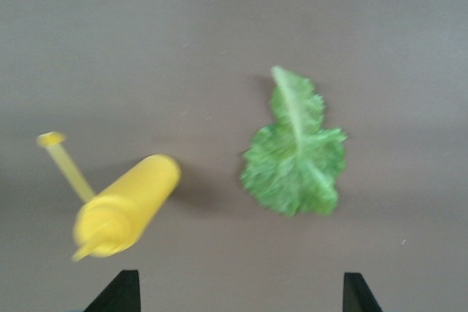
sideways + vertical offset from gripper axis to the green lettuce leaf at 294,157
Go 4.2 centimetres right and 3.1 centimetres up.

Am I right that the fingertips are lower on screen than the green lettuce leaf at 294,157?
Yes.

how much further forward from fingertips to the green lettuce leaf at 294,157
21.9 centimetres or so.

